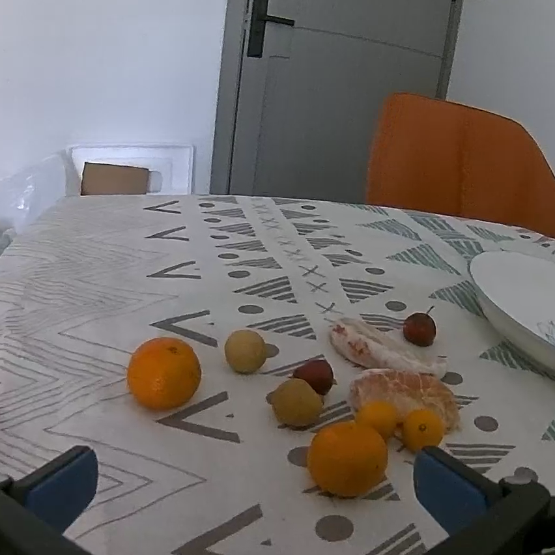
1. To list the round orange at <163, 374> ahead of the round yellow fruit at <380, 413> when naming things across the image from one edge to the other, which edge, left or right, do you begin at?
[1] right
[2] left
[2]
2. Which of the image's two halves, right or left, should you print if you want the round orange at <163, 374> out of the print?
[1] right
[2] left
[1]
3. Suppose a detector swapped the horizontal pixel positions of the round yellow fruit at <380, 413> and the yellow-green fruit at <247, 348>, with x growing rightward. Would the x-value it gives the yellow-green fruit at <247, 348> be too small or too large?
[1] too small
[2] too large
[2]
4. To bring the dark red stemmed fruit at <420, 331> toward the yellow-green fruit at <247, 348>, should the gripper drag it rightward in the image?
[1] no
[2] yes
[1]
